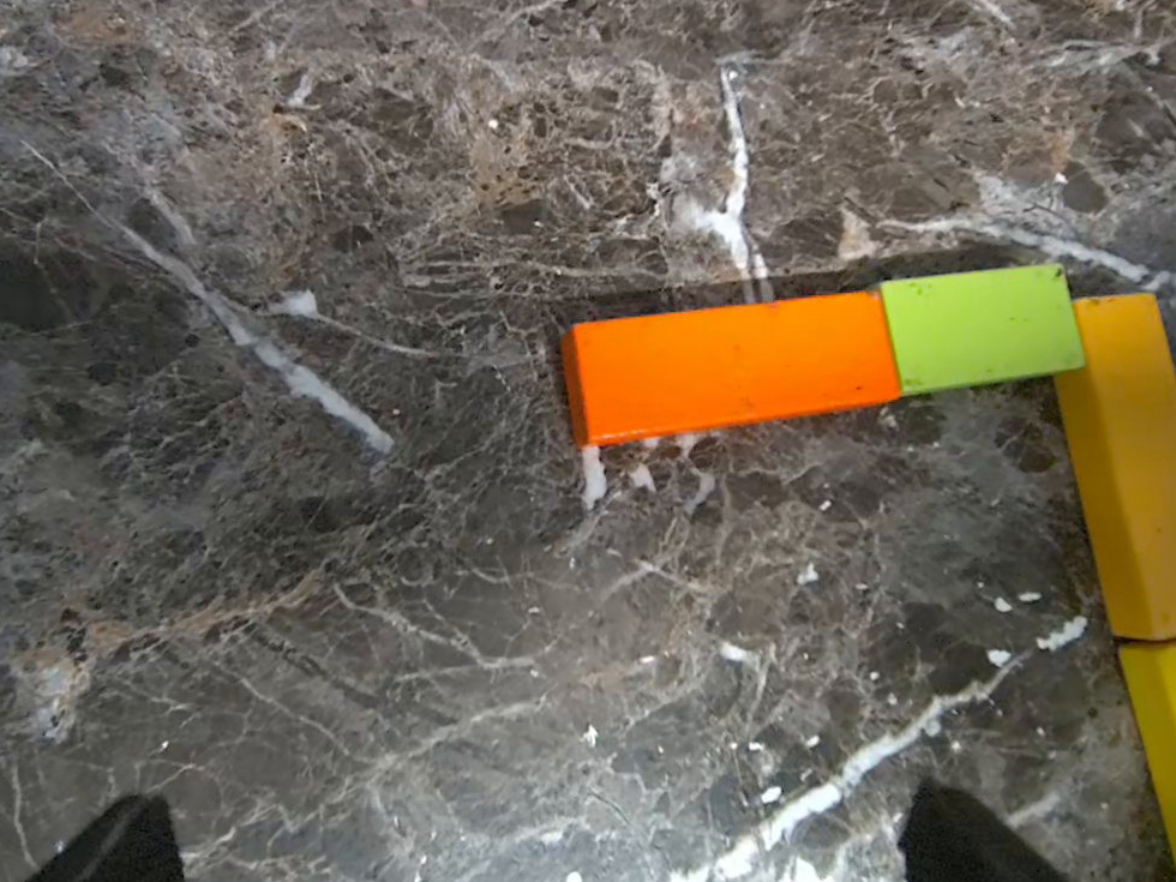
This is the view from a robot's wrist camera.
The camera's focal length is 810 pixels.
How wide do my fingers need to spread to hold the shorter green block? (Unit: meters)

0.030

Looking at this photo, what's the depth of the orange bar at (688, 372)? (Unit: meters)

0.208

